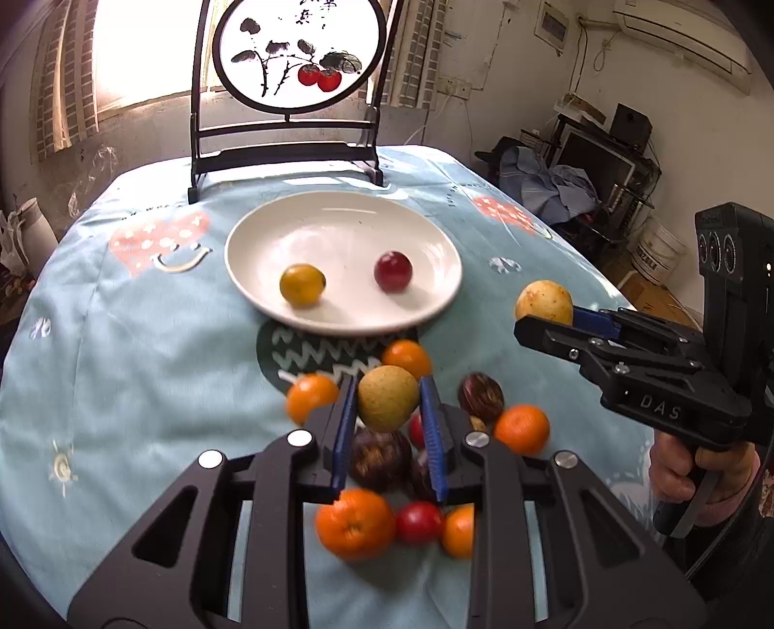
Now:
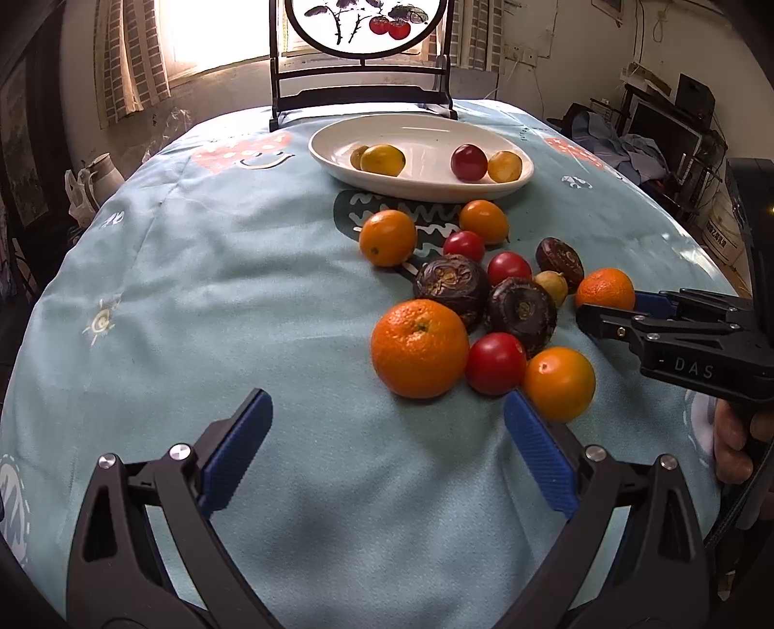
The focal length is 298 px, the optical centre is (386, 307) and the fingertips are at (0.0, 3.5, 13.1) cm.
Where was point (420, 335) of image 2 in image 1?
[356, 532]
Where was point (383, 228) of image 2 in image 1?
[309, 398]
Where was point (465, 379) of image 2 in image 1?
[395, 540]
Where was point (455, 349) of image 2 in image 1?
[385, 533]
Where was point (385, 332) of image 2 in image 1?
[327, 529]
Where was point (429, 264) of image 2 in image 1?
[355, 439]
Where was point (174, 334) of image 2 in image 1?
[140, 501]
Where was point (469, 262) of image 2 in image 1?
[393, 437]
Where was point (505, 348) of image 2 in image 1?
[426, 517]
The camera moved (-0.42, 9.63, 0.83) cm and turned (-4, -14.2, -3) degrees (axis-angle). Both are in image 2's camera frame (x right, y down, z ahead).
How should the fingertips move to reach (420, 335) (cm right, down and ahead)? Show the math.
Match in image 1: (356, 532)
Lens distortion: too large to triangulate
Estimated depth ≈ 12.1 cm
Right of the camera = (x - centre x) × depth / focal length = (420 - 386) × 12.1 / 298 = 1.4 cm
Down from the camera = (y - centre y) × depth / focal length = (335 - 307) × 12.1 / 298 = 1.1 cm
Offset = (right, down, depth) - fingertips = (1.4, 1.1, 12.1) - (0.0, 3.5, 13.1) = (1.4, -2.4, -1.0) cm
Between the fingers? no
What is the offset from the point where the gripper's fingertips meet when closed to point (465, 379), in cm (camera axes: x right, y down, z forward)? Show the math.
Match in image 1: (395, 540)
Lens distortion: too large to triangulate
Estimated depth ≈ 14.5 cm
Right of the camera ≈ 4.0 cm
Down from the camera ≈ 3.7 cm
Offset = (right, down, depth) - fingertips = (4.0, 3.7, 14.5) - (0.0, 3.5, 13.1) = (4.0, 0.2, 1.4) cm
Between the fingers? maybe
